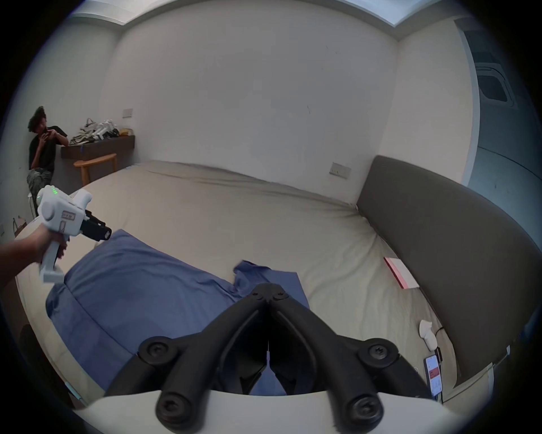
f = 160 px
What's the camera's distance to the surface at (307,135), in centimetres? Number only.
111.9
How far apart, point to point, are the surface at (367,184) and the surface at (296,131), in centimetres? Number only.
72.2
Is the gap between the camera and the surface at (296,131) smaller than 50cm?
No.
